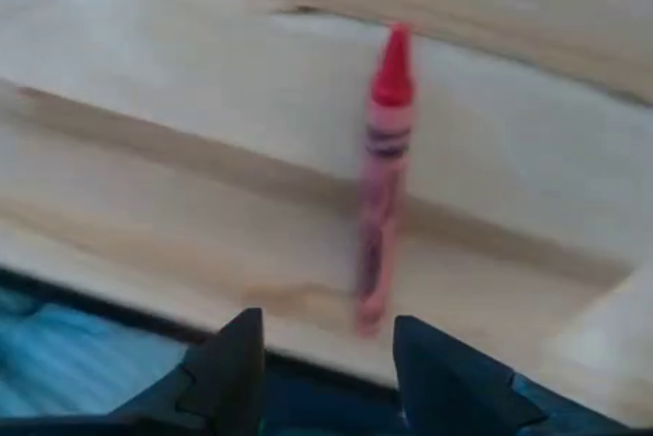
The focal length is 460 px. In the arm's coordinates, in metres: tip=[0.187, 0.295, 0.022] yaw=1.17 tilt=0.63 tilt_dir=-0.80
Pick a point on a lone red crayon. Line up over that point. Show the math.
Lone red crayon: pixel (381, 165)
Going straight down, the gripper lands at: (363, 247)
Offset right in the image ≈ 0.000 m
Offset up in the image ≈ 0.028 m
Image right, in the arm's axes = (cos(yaw), sin(yaw)) = (cos(1.17), sin(1.17)) = (0.390, 0.921)
Image up, in the arm's axes = (-sin(yaw), cos(yaw)) = (-0.921, 0.390)
Move = offset right · image right + offset up · image up = 0.000 · (0.390, 0.921) + 0.028 · (-0.921, 0.390) = (-0.026, 0.011) m
Goal = tip + move = (0.187, 0.295) + (-0.026, 0.011) = (0.161, 0.306) m
Distance to move = √((-0.026)² + 0.011²) = 0.028 m
Lined up before the move (within 0.02 m)? 0.028 ≥ 0.02, so no
